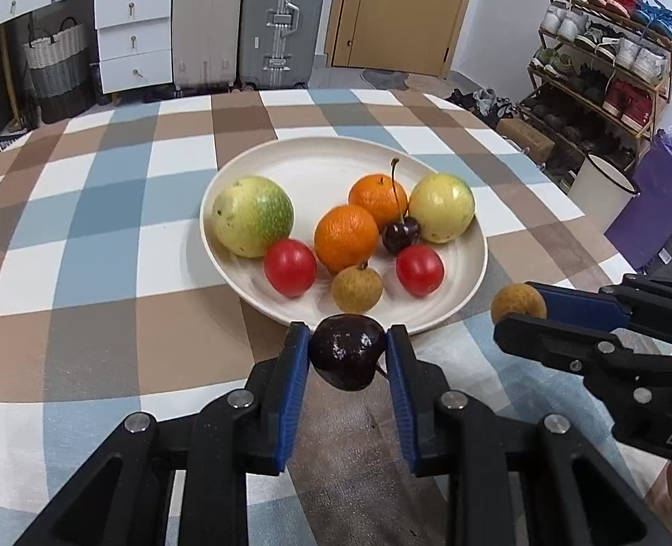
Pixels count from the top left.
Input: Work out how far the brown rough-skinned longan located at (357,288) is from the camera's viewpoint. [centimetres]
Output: Roughly 19.3 centimeters
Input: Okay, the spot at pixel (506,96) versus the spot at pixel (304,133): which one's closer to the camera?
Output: The spot at pixel (304,133)
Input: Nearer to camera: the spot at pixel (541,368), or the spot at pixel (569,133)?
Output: The spot at pixel (541,368)
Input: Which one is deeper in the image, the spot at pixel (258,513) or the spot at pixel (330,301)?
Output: The spot at pixel (330,301)
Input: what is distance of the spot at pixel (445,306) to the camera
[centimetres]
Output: Roughly 21.3 centimeters
